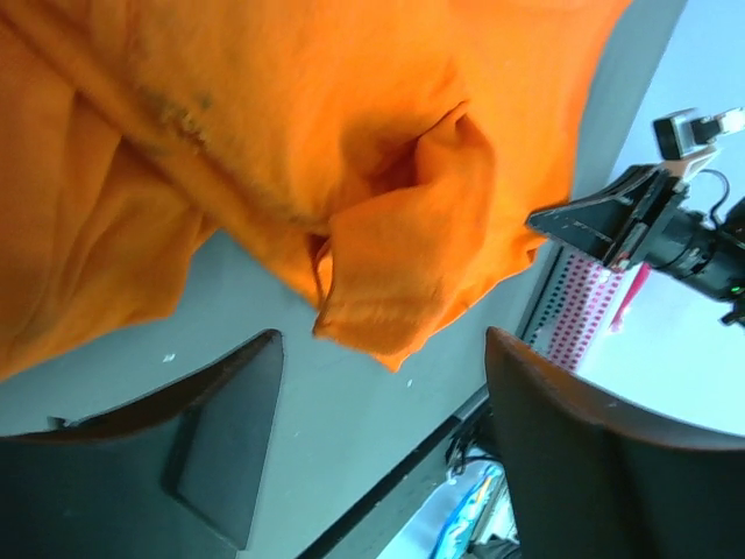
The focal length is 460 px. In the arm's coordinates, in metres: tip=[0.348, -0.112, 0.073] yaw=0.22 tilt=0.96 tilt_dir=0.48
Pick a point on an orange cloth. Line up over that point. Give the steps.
Orange cloth: pixel (374, 144)
Spot straight below the gripper: (357, 326)
Error right in the picture ≈ 0.046 m
Error up in the picture ≈ 0.043 m
Picture right, in the arm's axes = (cos(yaw), sin(yaw)) = (cos(0.22), sin(0.22)) = (0.976, 0.218)
Picture up, in the arm's axes = (-sin(yaw), cos(yaw)) = (-0.218, 0.976)
Move = error right × picture right + error up × picture up = 0.046 × (0.976, 0.218) + 0.043 × (-0.218, 0.976) = (0.036, 0.052) m
New position = tip + move = (0.348, -0.112) + (0.036, 0.052) = (0.384, -0.060) m
Length of the move = √(0.036² + 0.052²) = 0.063 m
Already lined up (within 0.02 m)? 0.063 ≥ 0.02, so no
